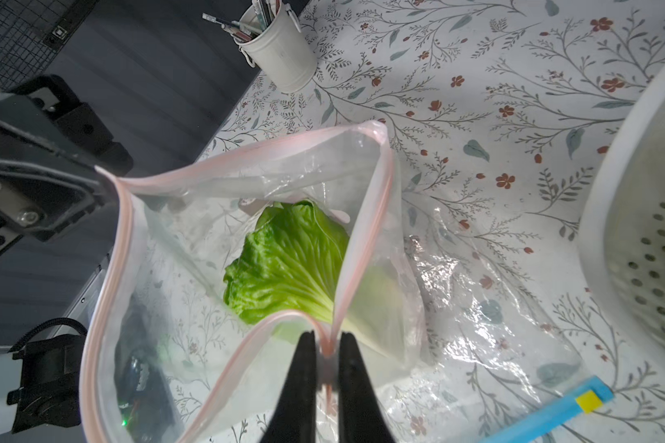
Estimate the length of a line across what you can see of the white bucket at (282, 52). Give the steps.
Actual span ≈ 10.8 cm
Edges: (264, 30), (311, 78)
Span in pixels = √((311 − 264)² + (78 − 30)²) = 67 px
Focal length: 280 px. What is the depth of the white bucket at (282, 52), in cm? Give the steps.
Depth = focal length × actual span ÷ span in pixels = 280 × 10.8 ÷ 67 = 45.1 cm
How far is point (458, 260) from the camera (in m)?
0.284
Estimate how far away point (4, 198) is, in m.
0.131
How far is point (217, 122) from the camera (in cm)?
64.5
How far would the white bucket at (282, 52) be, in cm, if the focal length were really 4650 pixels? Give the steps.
Depth = focal length × actual span ÷ span in pixels = 4650 × 10.8 ÷ 67 = 749.6 cm
